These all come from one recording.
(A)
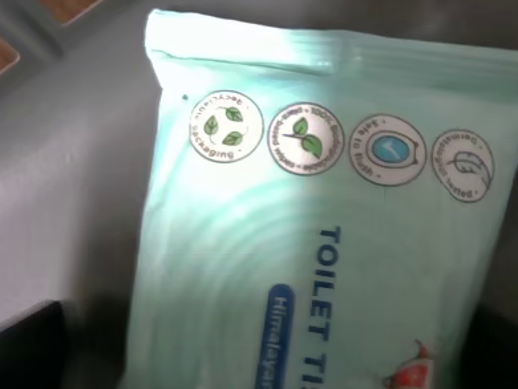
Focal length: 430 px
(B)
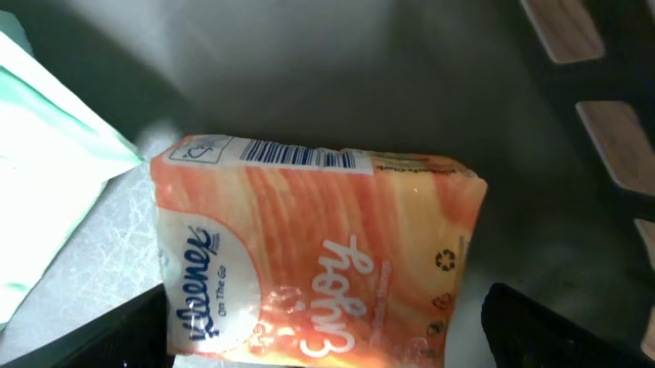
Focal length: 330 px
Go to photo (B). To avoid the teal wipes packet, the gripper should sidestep right.
